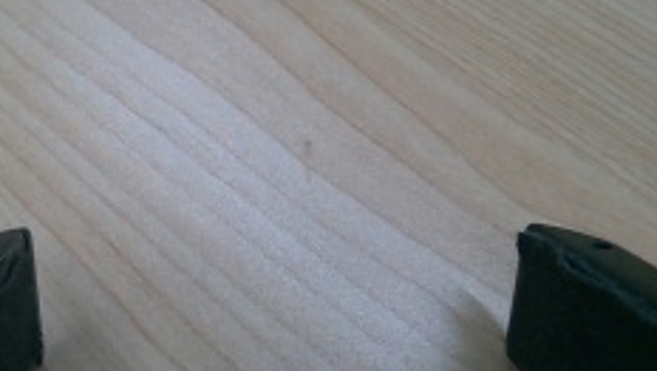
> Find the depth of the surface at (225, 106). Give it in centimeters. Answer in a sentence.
Its depth is about 12.5 cm.
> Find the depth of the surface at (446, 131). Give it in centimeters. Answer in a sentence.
Its depth is about 13.0 cm.
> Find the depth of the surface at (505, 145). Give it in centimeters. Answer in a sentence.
Its depth is about 13.0 cm.
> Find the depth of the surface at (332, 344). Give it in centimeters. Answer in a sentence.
Its depth is about 10.2 cm.
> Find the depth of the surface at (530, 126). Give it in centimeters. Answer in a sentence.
Its depth is about 13.4 cm.
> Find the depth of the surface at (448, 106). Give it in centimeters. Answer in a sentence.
Its depth is about 13.4 cm.
